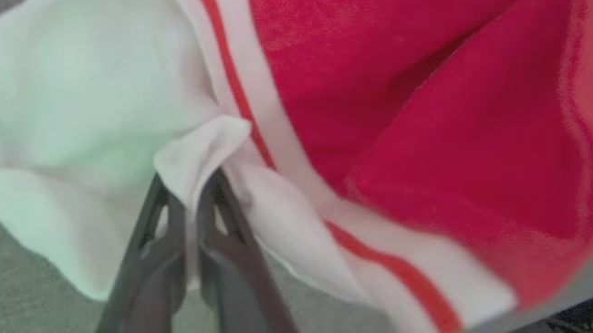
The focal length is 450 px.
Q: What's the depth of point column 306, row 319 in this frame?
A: Roughly 17.4 cm.
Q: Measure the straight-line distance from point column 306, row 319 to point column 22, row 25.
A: Roughly 13.7 cm.
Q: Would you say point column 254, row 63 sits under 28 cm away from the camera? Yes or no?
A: Yes.
